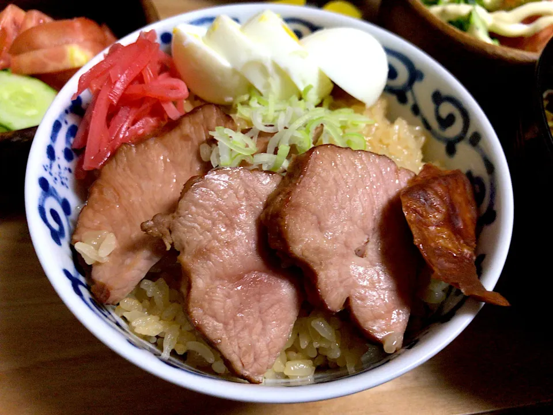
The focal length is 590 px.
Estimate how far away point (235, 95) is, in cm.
21.9
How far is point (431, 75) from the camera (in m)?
0.219
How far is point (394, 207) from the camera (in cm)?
18.9
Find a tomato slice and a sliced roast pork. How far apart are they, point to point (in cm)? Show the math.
Tomato slice: at (58, 34), depth ≈ 25.8 cm
Sliced roast pork: at (232, 267), depth ≈ 17.5 cm
Offset in the image plane ≈ 12.4 cm
Depth offset = 25.8 − 17.5 = 8.3 cm
Total distance = √(offset in the image plane² + depth offset²) = √(12.4² + 8.3²) = 14.9 cm
